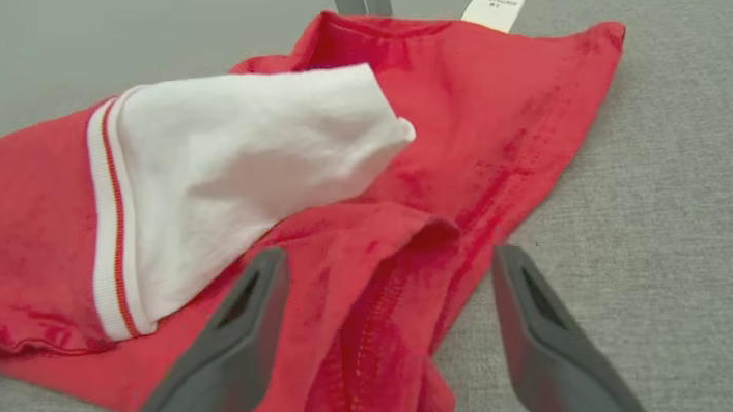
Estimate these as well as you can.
range to the point at 478,306: 6.6 in.
the point at 598,64 distance to camera: 9.0 in.
the point at 721,169 camera distance: 7.4 in.
